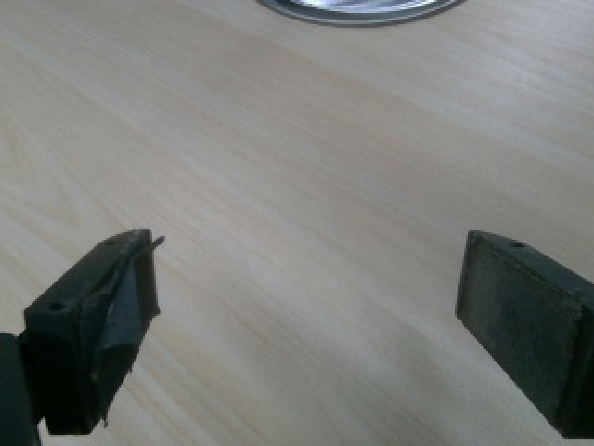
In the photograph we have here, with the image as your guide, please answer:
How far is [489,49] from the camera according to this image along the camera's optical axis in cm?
19.0

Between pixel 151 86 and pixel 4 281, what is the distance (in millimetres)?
108

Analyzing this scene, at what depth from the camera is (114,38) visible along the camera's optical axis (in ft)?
0.691

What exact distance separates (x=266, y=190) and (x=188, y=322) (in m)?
0.058

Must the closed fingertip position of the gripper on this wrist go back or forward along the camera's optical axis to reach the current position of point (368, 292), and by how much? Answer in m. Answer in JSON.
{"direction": "forward", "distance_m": 0.023}

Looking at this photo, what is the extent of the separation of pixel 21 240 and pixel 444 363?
16.0cm

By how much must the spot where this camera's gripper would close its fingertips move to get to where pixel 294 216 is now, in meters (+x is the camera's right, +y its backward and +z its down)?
(-0.002, -0.038, -0.011)

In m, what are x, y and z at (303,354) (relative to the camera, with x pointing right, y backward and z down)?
(0.002, -0.126, 0.041)

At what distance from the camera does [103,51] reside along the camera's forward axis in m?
0.205

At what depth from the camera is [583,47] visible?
187mm

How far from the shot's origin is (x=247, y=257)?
144mm

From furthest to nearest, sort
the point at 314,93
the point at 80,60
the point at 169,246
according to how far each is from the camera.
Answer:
the point at 80,60, the point at 314,93, the point at 169,246

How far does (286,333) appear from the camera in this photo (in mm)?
130

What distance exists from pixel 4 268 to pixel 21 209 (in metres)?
0.027

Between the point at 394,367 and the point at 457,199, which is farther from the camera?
the point at 457,199

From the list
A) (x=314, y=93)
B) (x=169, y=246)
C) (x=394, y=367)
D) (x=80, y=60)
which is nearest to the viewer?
(x=394, y=367)

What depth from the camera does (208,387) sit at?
0.403ft

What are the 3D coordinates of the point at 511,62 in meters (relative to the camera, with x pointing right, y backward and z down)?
(0.095, -0.185, -0.071)

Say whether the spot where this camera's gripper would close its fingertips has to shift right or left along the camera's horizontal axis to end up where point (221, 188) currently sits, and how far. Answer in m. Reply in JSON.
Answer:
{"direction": "left", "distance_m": 0.031}

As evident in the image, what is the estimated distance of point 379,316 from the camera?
131 mm

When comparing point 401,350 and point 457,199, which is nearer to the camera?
point 401,350

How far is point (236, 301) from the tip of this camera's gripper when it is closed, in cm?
3.6

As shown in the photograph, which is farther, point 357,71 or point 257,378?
point 357,71

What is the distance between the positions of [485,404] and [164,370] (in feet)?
0.316

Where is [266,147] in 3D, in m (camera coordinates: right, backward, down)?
(-0.013, -0.168, -0.031)

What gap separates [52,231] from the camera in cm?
15.3

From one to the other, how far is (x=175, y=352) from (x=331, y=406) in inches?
2.04
